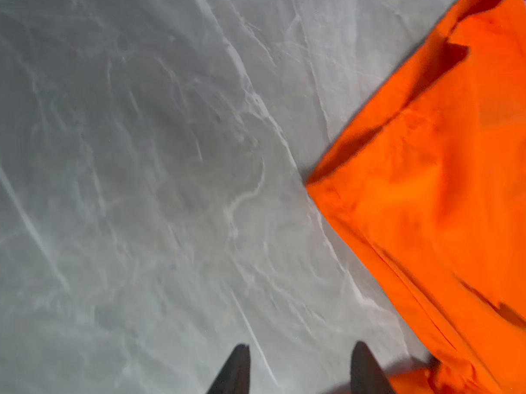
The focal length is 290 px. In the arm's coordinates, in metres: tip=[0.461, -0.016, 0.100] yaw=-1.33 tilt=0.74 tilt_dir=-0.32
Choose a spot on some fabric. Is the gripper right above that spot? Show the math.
Fabric: pixel (447, 186)
Where the gripper would land: (235, 306)
Error right in the image ~ 0.171 m
Error up in the image ~ 0.076 m
Image right, in the arm's axes = (cos(yaw), sin(yaw)) = (cos(-1.33), sin(-1.33)) = (0.238, -0.971)
Image up, in the arm's axes = (-sin(yaw), cos(yaw)) = (0.971, 0.238)
Move = error right * image right + error up * image up = 0.171 * (0.238, -0.971) + 0.076 * (0.971, 0.238) = (0.114, -0.148) m
New position = tip + move = (0.461, -0.016) + (0.114, -0.148) = (0.575, -0.164) m
Distance to move = sqrt(0.114**2 + (-0.148)**2) = 0.187 m
Lined up (within 0.02 m)? 0.187 >= 0.02, so no
